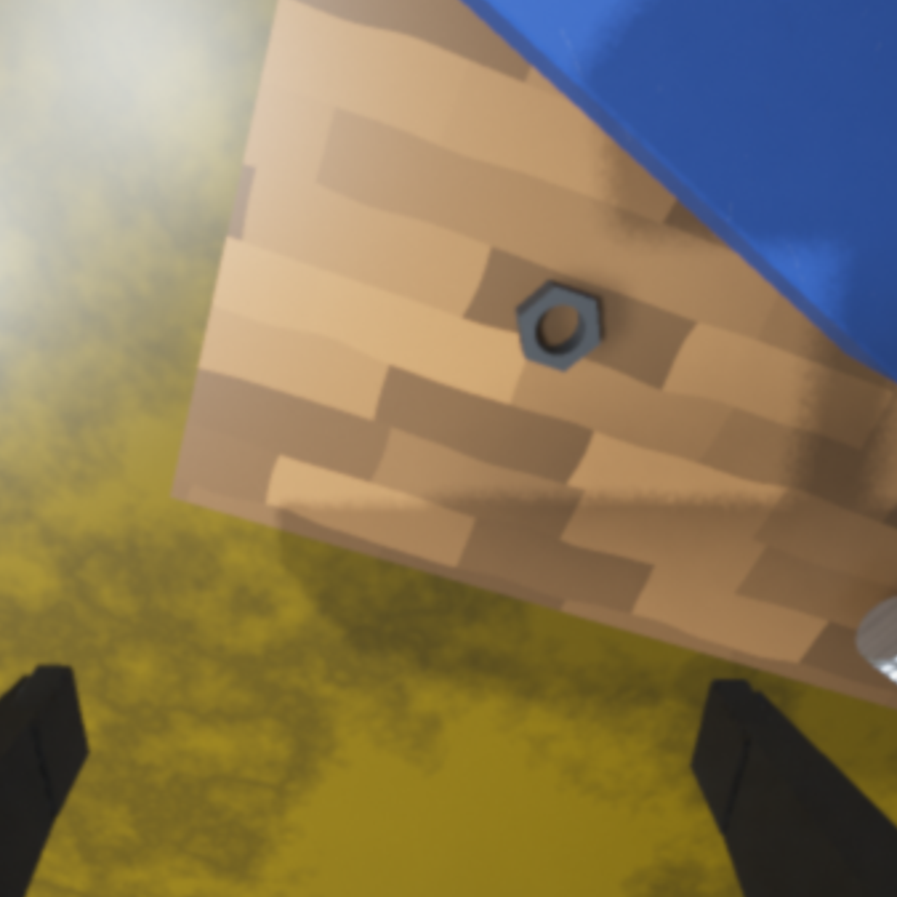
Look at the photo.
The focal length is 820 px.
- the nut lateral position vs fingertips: right: 3.6cm
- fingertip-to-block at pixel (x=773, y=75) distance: 12.3cm
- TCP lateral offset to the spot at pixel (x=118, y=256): left: 6.0cm
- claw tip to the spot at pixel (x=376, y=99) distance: 12.0cm
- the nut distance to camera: 18.0cm
